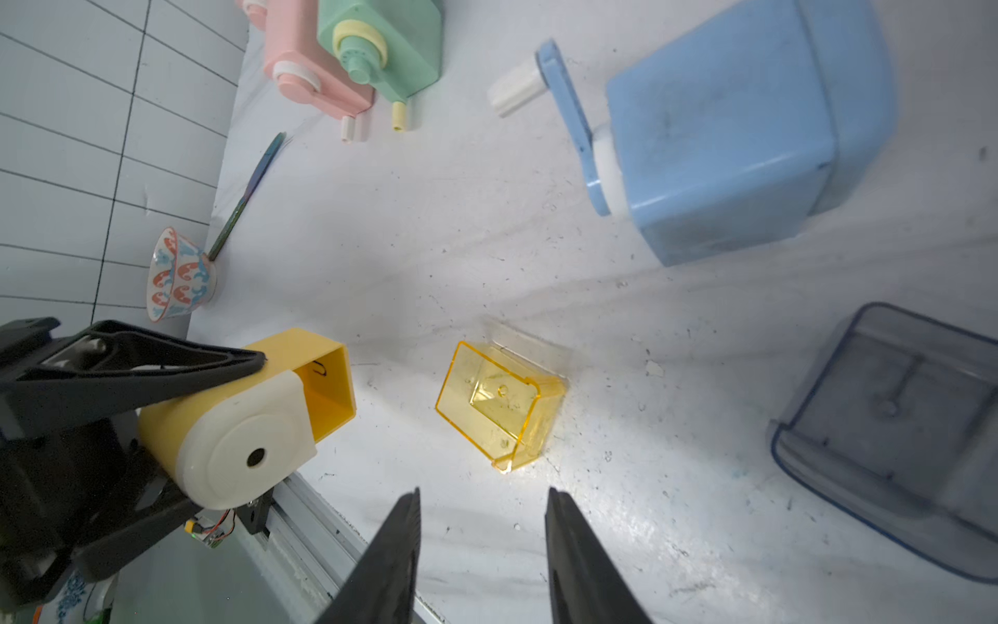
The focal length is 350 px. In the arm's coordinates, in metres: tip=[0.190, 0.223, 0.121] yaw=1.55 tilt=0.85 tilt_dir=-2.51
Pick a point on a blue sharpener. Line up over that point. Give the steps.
Blue sharpener: pixel (744, 123)
Going straight down, the gripper lands at: (602, 448)
Gap right in the picture: about 0.067 m
Gap up in the picture: about 0.097 m
Picture right, in the arm's axes = (cos(yaw), sin(yaw)) = (cos(1.55), sin(1.55)) = (0.021, 1.000)
Picture up, in the arm's axes = (-sin(yaw), cos(yaw)) = (-1.000, 0.021)
Move = gap right * picture right + gap up * picture up = 0.067 * (0.021, 1.000) + 0.097 * (-1.000, 0.021) = (-0.096, 0.069) m
Target = tip + move = (0.190, 0.223) + (-0.096, 0.069) = (0.094, 0.292) m
Distance to move = sqrt((-0.096)^2 + 0.069^2) = 0.118 m
Lined up before moving (within 0.02 m)? 0.118 >= 0.02, so no
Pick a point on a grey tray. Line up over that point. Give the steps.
Grey tray: pixel (890, 432)
Going straight down, the gripper lands at: (602, 448)
Gap right in the picture: about 0.104 m
Gap up in the picture: about 0.016 m
Picture right, in the arm's axes = (cos(yaw), sin(yaw)) = (cos(1.55), sin(1.55)) = (0.021, 1.000)
Picture up, in the arm's axes = (-sin(yaw), cos(yaw)) = (-1.000, 0.021)
Move = gap right * picture right + gap up * picture up = 0.104 * (0.021, 1.000) + 0.016 * (-1.000, 0.021) = (-0.014, 0.104) m
Target = tip + move = (0.190, 0.223) + (-0.014, 0.104) = (0.176, 0.327) m
Distance to move = sqrt((-0.014)^2 + 0.104^2) = 0.105 m
Lined up before moving (within 0.02 m)? 0.105 >= 0.02, so no
